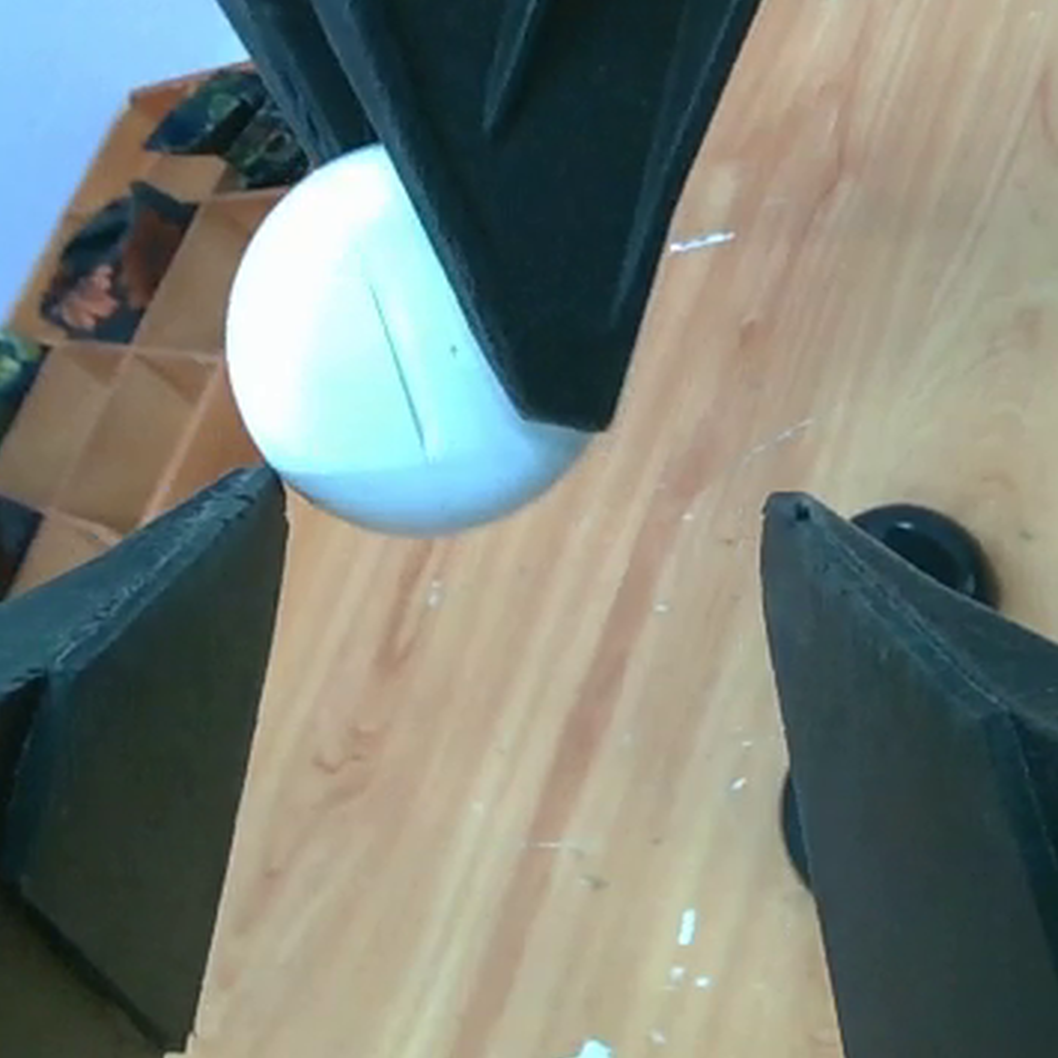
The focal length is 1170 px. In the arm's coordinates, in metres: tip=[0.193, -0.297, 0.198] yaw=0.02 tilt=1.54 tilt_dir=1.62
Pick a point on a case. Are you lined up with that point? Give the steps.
Case: pixel (385, 379)
Spot straight below the gripper: (516, 503)
Error right in the picture: about 0.001 m
Error up in the picture: about 0.004 m
Picture right, in the arm's axes = (cos(yaw), sin(yaw)) = (cos(0.02), sin(0.02)) = (1.000, 0.020)
Picture up, in the arm's axes = (-sin(yaw), cos(yaw)) = (-0.020, 1.000)
Move = error right * picture right + error up * picture up = 0.001 * (1.000, 0.020) + 0.004 * (-0.020, 1.000) = (0.001, 0.004) m
Target = tip + move = (0.193, -0.297) + (0.001, 0.004) = (0.194, -0.293) m
Distance to move = sqrt(0.001^2 + 0.004^2) = 0.004 m
Lined up (within 0.02 m)? 0.004 < 0.02, so yes
